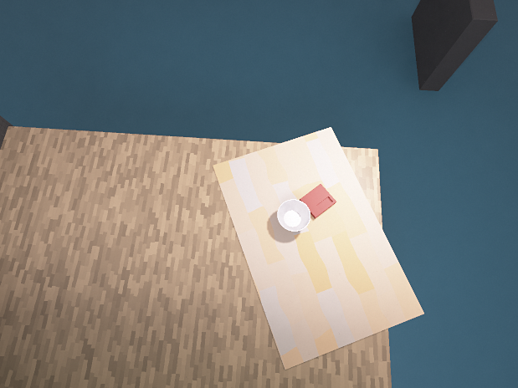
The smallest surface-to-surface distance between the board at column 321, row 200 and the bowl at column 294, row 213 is 1.7 centimeters.
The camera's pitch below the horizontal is 70°.
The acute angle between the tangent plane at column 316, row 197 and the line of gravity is 89°.
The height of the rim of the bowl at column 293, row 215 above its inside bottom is 3.5 centimeters.
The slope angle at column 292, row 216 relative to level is 0°.
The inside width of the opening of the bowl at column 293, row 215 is 8.6 centimeters.
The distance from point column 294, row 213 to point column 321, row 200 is 8.7 centimeters.
